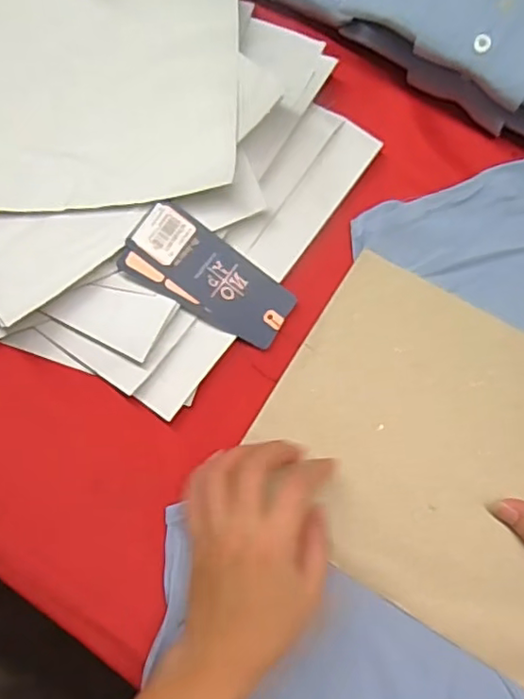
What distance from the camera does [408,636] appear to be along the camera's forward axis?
1.139 ft

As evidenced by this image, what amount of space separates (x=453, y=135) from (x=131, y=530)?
0.365 m

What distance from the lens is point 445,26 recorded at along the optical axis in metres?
0.411

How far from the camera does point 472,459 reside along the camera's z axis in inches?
14.91

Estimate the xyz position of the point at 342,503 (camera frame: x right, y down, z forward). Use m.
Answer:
(0.052, 0.100, 0.369)

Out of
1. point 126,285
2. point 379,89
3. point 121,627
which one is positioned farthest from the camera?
point 379,89

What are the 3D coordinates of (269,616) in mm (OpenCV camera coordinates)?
(4, 148, 310)

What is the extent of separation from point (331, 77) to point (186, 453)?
0.300 m

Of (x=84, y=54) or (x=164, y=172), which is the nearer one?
(x=164, y=172)

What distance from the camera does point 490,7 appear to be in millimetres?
408

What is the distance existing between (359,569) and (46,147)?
1.242 feet

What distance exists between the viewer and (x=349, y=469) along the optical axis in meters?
0.377

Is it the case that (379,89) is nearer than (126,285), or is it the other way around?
(126,285)

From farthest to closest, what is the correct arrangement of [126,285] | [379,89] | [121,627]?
[379,89] > [126,285] > [121,627]

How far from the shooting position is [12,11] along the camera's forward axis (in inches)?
19.61

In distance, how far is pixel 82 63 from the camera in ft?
1.582

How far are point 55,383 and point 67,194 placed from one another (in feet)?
0.458

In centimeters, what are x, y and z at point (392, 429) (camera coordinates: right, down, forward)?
(8.6, 5.4, 38.6)

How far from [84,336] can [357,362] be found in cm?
19.2

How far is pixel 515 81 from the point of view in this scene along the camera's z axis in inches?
15.77

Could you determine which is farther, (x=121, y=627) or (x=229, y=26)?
(x=229, y=26)

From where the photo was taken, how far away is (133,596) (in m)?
0.376

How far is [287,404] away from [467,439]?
121mm
